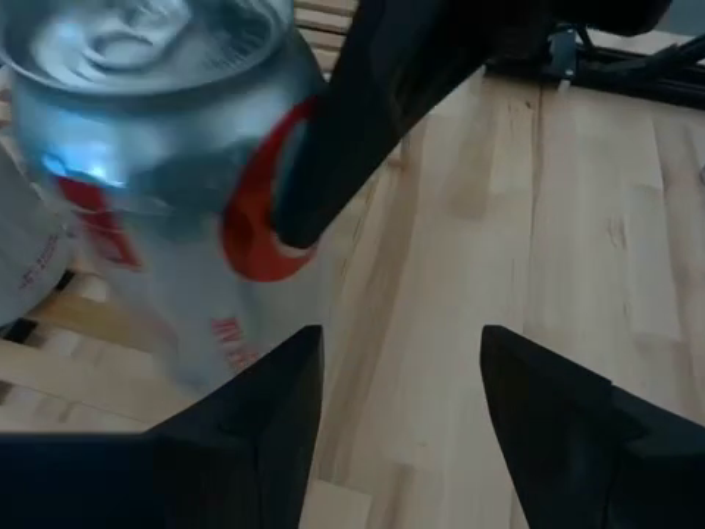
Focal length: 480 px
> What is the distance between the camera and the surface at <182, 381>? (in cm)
16.5 centimetres.
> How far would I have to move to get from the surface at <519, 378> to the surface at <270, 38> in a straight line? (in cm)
7.4 centimetres.
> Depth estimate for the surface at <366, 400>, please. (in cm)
35.9 centimetres.
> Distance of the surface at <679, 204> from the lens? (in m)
0.492 metres.
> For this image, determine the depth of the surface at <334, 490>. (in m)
0.322 metres.
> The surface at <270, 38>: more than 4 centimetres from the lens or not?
Yep.
